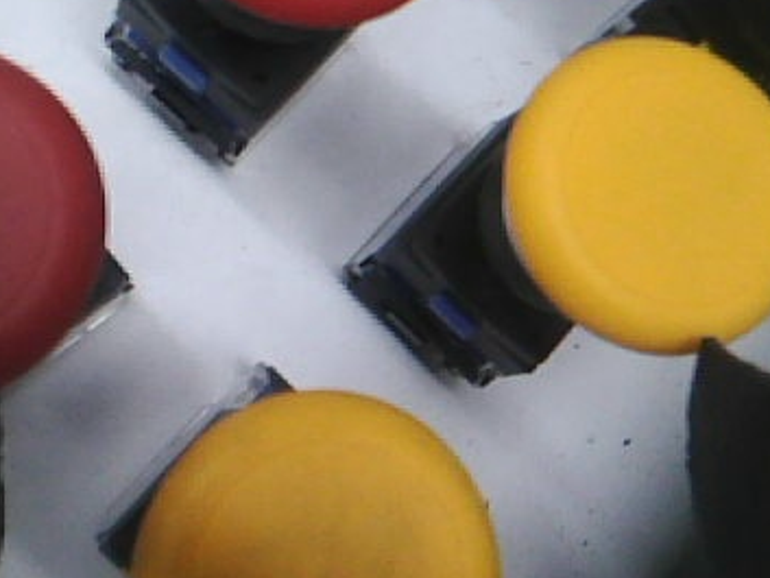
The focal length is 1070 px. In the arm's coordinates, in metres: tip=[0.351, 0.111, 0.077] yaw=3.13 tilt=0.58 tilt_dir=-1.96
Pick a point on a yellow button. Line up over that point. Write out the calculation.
Yellow button: pixel (310, 574)
Where the gripper would land: (340, 507)
Offset right in the picture ≈ -0.005 m
Offset up in the picture ≈ -0.006 m
Picture right, in the arm's axes = (cos(yaw), sin(yaw)) = (cos(3.13), sin(3.13)) = (-1.000, 0.012)
Picture up, in the arm's axes = (-sin(yaw), cos(yaw)) = (-0.012, -1.000)
Move = offset right · picture right + offset up · picture up = -0.005 · (-1.000, 0.012) + (-0.006) · (-0.012, -1.000) = (0.005, 0.006) m
Goal = tip + move = (0.351, 0.111) + (0.005, 0.006) = (0.356, 0.117) m
Length of the move = √(0.005² + 0.006²) = 0.008 m
Lined up to begin with (within 0.02 m)? 0.008 < 0.02, so yes
